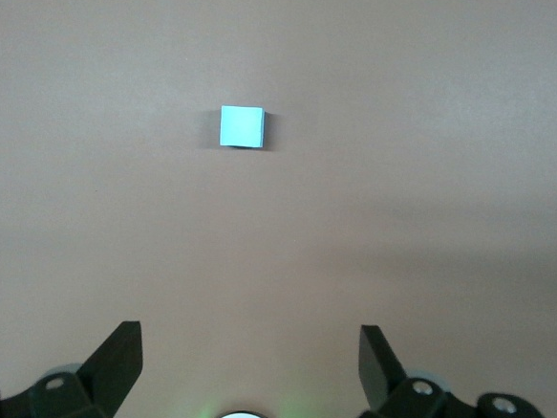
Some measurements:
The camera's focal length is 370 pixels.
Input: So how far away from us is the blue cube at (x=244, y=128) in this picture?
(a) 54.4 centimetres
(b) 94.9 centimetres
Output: (a) 54.4 centimetres
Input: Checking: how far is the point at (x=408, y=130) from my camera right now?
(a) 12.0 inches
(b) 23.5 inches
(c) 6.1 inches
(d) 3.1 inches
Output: (b) 23.5 inches
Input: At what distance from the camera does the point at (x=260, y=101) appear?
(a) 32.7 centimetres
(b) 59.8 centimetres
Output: (b) 59.8 centimetres
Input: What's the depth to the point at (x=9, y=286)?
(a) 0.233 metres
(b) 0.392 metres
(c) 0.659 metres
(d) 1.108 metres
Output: (c) 0.659 metres
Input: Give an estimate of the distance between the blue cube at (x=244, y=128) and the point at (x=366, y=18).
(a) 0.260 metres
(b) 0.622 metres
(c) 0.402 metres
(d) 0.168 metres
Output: (a) 0.260 metres
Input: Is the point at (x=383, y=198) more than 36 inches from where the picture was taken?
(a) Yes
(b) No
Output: (b) No
